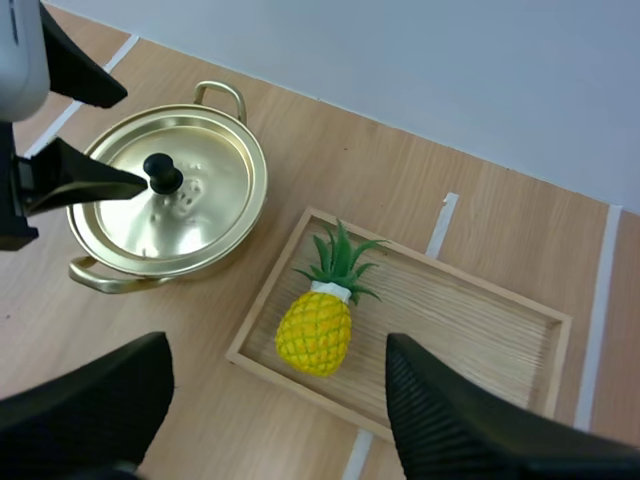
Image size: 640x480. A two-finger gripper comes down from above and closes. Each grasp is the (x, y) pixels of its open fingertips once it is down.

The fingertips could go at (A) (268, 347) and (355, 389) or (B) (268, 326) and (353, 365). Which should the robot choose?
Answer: B

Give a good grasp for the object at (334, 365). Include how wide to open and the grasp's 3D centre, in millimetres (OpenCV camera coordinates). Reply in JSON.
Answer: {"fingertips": [[292, 287], [366, 317]], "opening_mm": 68, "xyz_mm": [5, 50, 329]}

